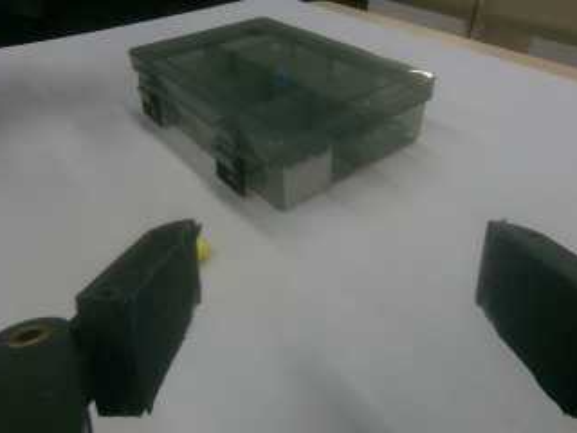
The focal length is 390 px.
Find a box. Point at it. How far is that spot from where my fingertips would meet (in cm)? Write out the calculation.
Where the fingertips would meet: pixel (335, 239), depth ≈ 11.2 cm
Box: pixel (238, 85), depth ≈ 27.7 cm
Ahead = object depth − fingertip depth = 27.7 − 11.2 = 16.5 cm
Right of the fingertips ≈ -5.5 cm
Down from the fingertips ≈ -9.9 cm
Straight-line distance = √(ahead² + right² + down²) = √(16.5² + (-5.5)² + (-9.9)²) = 20.0 cm
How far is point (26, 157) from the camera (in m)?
0.281
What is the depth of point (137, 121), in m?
0.317
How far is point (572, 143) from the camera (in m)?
0.279
